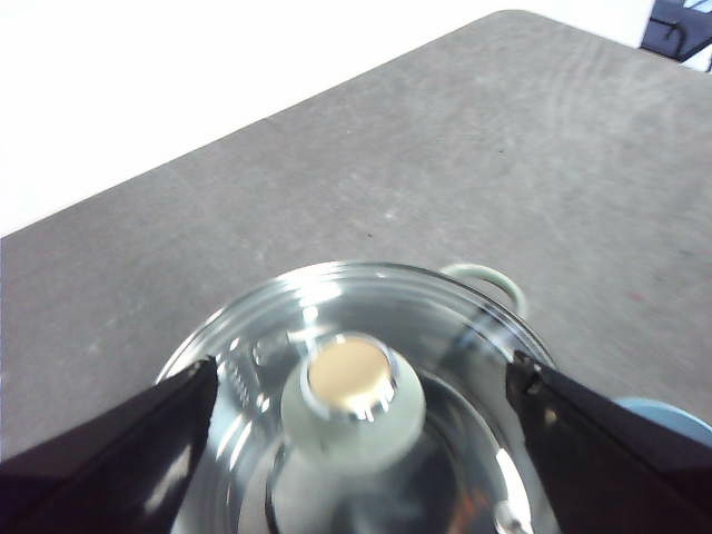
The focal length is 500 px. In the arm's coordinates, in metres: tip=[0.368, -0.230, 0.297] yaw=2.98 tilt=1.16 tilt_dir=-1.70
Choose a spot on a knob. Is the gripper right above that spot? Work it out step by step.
Knob: at (350, 389)
Spot straight below the gripper: below the image
Error right in the image ≈ -0.011 m
Error up in the image ≈ 0.049 m
Image right, in the arm's axes = (cos(yaw), sin(yaw)) = (cos(2.98), sin(2.98)) = (-0.987, 0.161)
Image up, in the arm's axes = (-sin(yaw), cos(yaw)) = (-0.161, -0.987)
Move = error right × image right + error up × image up = -0.011 × (-0.987, 0.161) + 0.049 × (-0.161, -0.987) = (0.003, -0.050) m
Target = tip + move = (0.368, -0.230) + (0.003, -0.050) = (0.371, -0.280) m
Distance to move = √(0.003² + (-0.050)²) = 0.050 m
Lined up (within 0.02 m)? 0.050 ≥ 0.02, so no
